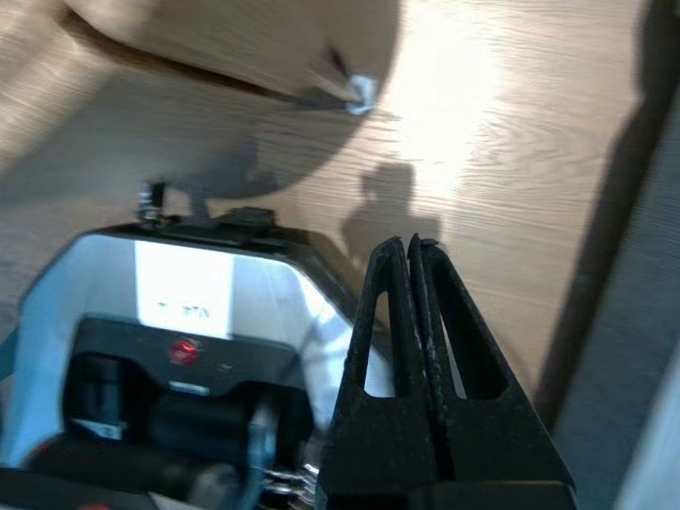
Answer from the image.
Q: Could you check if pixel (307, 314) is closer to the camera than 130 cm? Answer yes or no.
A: Yes.
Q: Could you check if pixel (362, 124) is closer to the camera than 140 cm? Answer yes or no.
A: Yes.
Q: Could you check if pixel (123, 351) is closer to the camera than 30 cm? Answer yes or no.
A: No.
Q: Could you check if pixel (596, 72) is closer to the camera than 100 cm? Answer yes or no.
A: Yes.
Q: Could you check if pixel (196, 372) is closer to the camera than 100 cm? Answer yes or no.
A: Yes.
